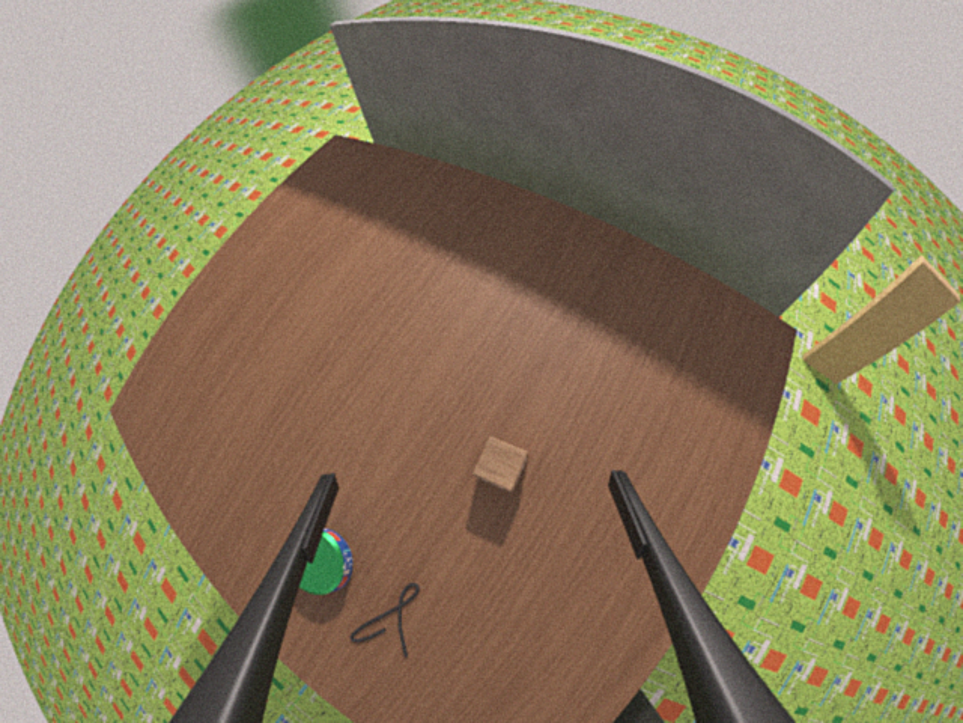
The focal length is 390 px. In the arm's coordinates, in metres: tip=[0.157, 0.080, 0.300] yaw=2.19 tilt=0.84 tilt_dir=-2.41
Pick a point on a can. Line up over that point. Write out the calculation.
Can: at (328, 565)
Spot straight below the gripper: (507, 503)
Gap right in the image ≈ -0.208 m
Gap up in the image ≈ -0.082 m
Image right, in the arm's axes = (cos(yaw), sin(yaw)) = (cos(2.19), sin(2.19)) = (-0.580, 0.814)
Image up, in the arm's axes = (-sin(yaw), cos(yaw)) = (-0.814, -0.580)
Move = gap right × image right + gap up × image up = -0.208 × (-0.580, 0.814) + (-0.082) × (-0.814, -0.580) = (0.187, -0.122) m
Goal = tip + move = (0.157, 0.080) + (0.187, -0.122) = (0.344, -0.042) m
Length of the move = √(0.187² + (-0.122)²) = 0.223 m
Lined up to begin with (within 0.02 m)? 0.223 ≥ 0.02, so no
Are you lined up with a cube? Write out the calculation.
Cube: at (500, 464)
Spot straight below the gripper: (507, 503)
Gap right in the image ≈ -0.004 m
Gap up in the image ≈ 0.041 m
Image right, in the arm's axes = (cos(yaw), sin(yaw)) = (cos(2.19), sin(2.19)) = (-0.580, 0.814)
Image up, in the arm's axes = (-sin(yaw), cos(yaw)) = (-0.814, -0.580)
Move = gap right × image right + gap up × image up = -0.004 × (-0.580, 0.814) + 0.041 × (-0.814, -0.580) = (-0.031, -0.027) m
Goal = tip + move = (0.157, 0.080) + (-0.031, -0.027) = (0.126, 0.053) m
Length of the move = √((-0.031)² + (-0.027)²) = 0.041 m
Lined up (within 0.02 m)? 0.041 ≥ 0.02, so no
